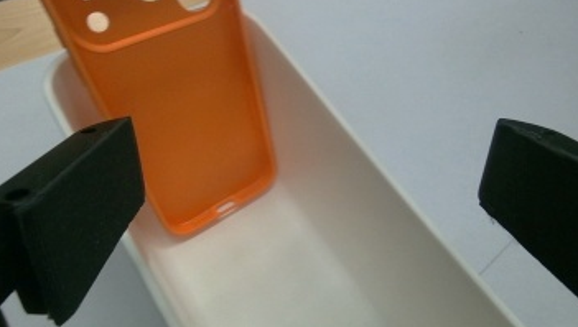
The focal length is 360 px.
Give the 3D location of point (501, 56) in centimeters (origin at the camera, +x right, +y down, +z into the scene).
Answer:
(20.0, -10.1, 33.4)

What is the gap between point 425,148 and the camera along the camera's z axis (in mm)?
268

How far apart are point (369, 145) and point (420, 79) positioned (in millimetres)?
88

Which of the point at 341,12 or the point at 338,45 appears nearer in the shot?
the point at 338,45

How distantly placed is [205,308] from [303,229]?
2.82 inches

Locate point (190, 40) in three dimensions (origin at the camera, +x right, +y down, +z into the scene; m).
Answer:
(-0.045, -0.056, 0.162)

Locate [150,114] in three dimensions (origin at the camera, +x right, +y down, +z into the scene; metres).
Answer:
(-0.065, -0.023, 0.166)

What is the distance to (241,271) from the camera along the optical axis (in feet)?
0.663

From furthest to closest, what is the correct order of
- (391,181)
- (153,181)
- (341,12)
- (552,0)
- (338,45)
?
(552,0) → (341,12) → (338,45) → (153,181) → (391,181)

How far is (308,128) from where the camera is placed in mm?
172

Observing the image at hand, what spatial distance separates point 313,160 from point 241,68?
0.060 metres

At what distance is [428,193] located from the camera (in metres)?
0.249

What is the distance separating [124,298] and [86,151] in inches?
5.76

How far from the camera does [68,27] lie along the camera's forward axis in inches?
5.28

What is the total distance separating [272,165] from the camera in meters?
0.221

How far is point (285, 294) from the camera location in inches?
7.88

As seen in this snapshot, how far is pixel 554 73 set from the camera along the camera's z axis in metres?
0.334

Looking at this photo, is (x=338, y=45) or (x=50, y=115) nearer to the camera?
(x=50, y=115)

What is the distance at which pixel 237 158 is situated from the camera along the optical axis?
20.8 cm

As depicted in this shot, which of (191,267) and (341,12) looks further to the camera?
(341,12)

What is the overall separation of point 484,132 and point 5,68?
1.238ft

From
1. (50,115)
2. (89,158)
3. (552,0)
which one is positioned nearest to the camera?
(89,158)

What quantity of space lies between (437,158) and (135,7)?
219 mm
